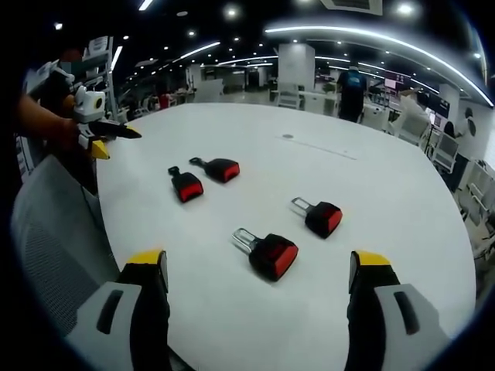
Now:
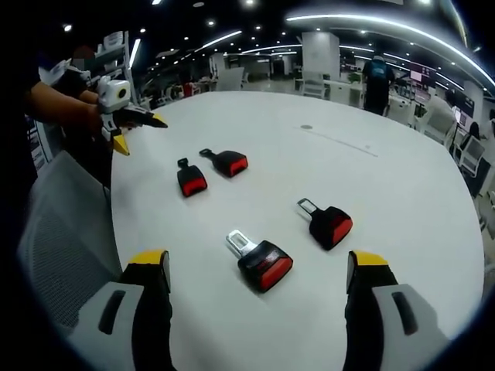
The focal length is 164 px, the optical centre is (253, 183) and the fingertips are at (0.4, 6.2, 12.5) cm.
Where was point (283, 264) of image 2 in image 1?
[291, 252]
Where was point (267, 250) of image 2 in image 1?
[276, 242]
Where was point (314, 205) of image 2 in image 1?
[306, 203]
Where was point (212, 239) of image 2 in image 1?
[217, 239]
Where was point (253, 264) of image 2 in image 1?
[264, 255]
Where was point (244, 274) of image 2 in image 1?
[255, 266]
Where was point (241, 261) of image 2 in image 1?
[253, 253]
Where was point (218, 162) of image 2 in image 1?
[210, 169]
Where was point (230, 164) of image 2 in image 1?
[224, 170]
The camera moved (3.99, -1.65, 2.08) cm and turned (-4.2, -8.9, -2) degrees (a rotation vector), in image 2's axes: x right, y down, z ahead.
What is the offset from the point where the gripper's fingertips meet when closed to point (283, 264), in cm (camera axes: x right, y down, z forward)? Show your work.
In image 1: (291, 252)
Lens distortion: small
Corrected for the turn = (291, 252) rotated by (4.2, 8.9, 2) degrees = (315, 243)
Parallax in x = 315 − 283 = 32 px
Pixels from centre = 315 − 253 = 62 px
Depth = (focal length × move right − pixels from centre × move ahead) / parallax = (164 × 3.99 − 62 × 2.08) / 32 = (654.36 − 128.96) / 32 = 525.4 / 32 = 16.4 cm
Right of the camera ≈ 3.4 cm
Down from the camera ≈ 9.1 cm
Offset = (right, down, depth) − fingertips = (3.4, 9.1, 16.4) − (0.4, 6.2, 12.5) = (3.0, 2.9, 3.9) cm
Between the fingers? no
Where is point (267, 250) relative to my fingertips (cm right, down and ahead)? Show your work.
In image 1: (276, 242)
Lens distortion: small
Corrected for the turn = (276, 242) rotated by (4.2, 8.9, 2) degrees = (300, 232)
Parallax in x = 300 − 267 = 33 px
Pixels from centre = 300 − 253 = 47 px
Depth = (focal length × move right − pixels from centre × move ahead) / parallax = (164 × 3.99 − 47 × 2.08) / 33 = (654.36 − 97.76) / 33 = 556.6 / 33 = 16.9 cm
Right of the camera ≈ 1.6 cm
Down from the camera ≈ 7.4 cm
Offset = (right, down, depth) − fingertips = (1.6, 7.4, 16.9) − (0.4, 6.2, 12.5) = (1.2, 1.2, 4.4) cm
Between the fingers? no
